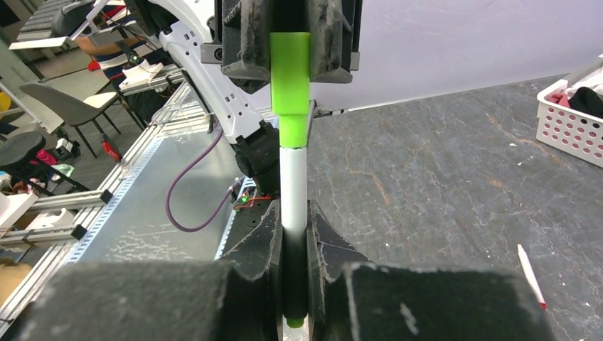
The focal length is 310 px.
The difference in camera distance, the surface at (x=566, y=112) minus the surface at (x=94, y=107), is -202 centimetres.
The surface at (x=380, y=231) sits 48 centimetres from the camera.
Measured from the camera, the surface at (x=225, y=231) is 58 centimetres away.
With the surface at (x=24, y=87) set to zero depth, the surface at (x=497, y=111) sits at -161 centimetres.
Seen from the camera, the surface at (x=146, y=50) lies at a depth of 140 centimetres.
